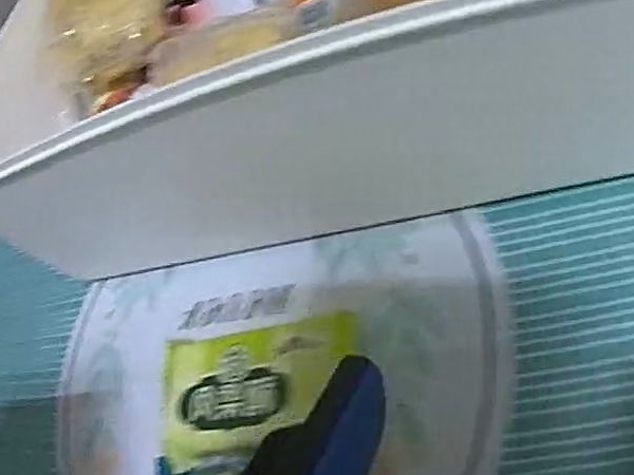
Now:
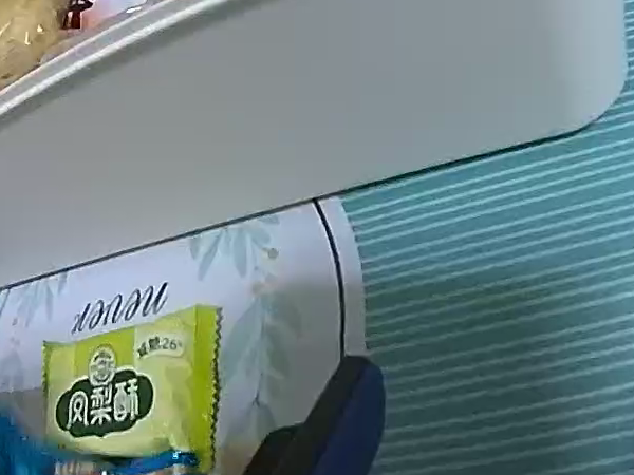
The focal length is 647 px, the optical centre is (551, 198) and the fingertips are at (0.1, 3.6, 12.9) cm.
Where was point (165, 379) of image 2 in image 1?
[305, 377]
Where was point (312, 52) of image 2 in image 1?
[495, 77]
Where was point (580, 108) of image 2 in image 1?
out of view
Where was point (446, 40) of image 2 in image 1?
[621, 75]
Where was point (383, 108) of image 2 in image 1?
[546, 130]
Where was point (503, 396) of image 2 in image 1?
[625, 404]
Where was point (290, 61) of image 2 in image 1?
[471, 84]
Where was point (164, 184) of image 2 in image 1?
[306, 189]
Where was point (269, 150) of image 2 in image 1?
[425, 163]
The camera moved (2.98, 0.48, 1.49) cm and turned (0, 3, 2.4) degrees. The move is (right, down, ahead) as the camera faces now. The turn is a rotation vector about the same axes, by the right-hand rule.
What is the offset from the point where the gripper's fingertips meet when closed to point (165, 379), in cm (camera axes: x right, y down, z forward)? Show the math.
Same point in image 1: (305, 377)
Lens distortion: too large to triangulate
Estimated depth: about 14.8 cm
Right of the camera: about -10.5 cm
Down from the camera: about 4.9 cm
Offset = (right, down, depth) - fingertips = (-10.5, 4.9, 14.8) - (0.1, 3.6, 12.9) = (-10.6, 1.3, 1.9) cm
Between the fingers? no
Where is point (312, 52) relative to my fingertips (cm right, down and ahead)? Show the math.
Same point in image 1: (495, 77)
Lens distortion: too large to triangulate
Estimated depth: about 13.1 cm
Right of the camera: about -5.2 cm
Down from the camera: about -3.2 cm
Offset = (right, down, depth) - fingertips = (-5.2, -3.2, 13.1) - (0.1, 3.6, 12.9) = (-5.3, -6.8, 0.2) cm
Between the fingers? no
